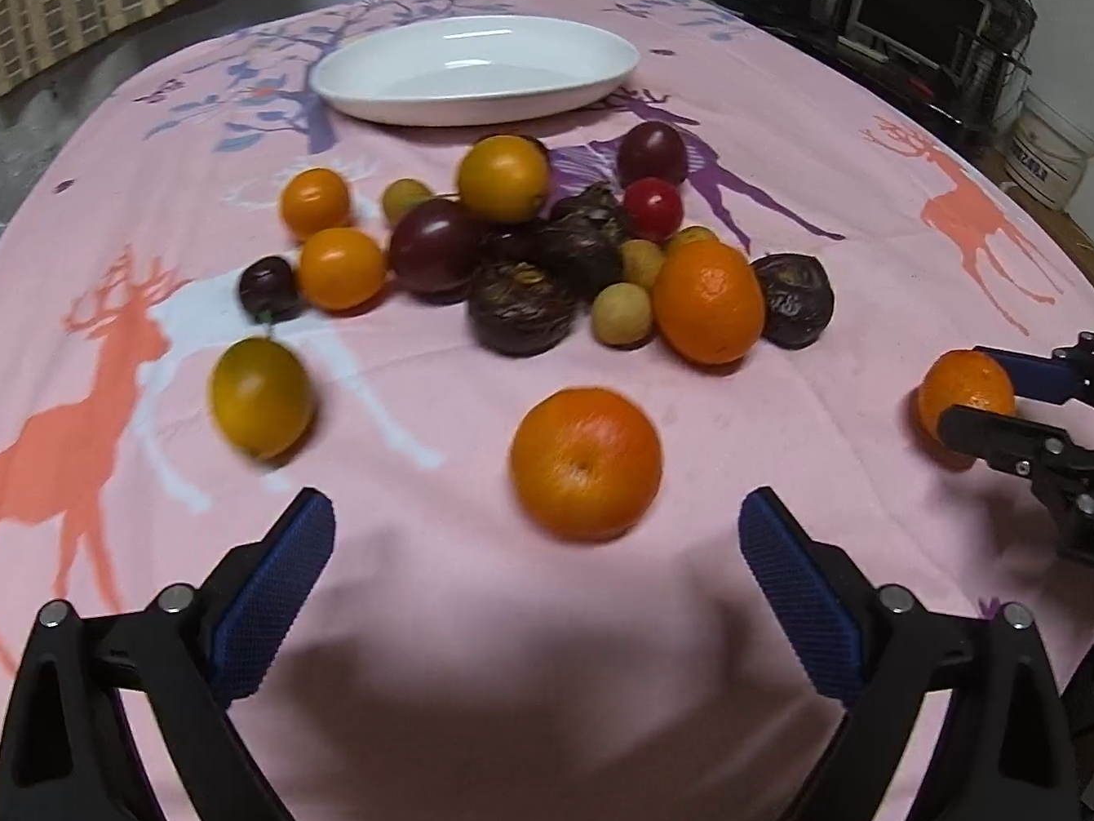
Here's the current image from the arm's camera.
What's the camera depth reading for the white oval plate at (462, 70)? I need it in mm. 373 millimeters
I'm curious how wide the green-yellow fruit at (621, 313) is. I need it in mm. 22 millimeters
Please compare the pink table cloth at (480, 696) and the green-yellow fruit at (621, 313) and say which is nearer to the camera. the pink table cloth
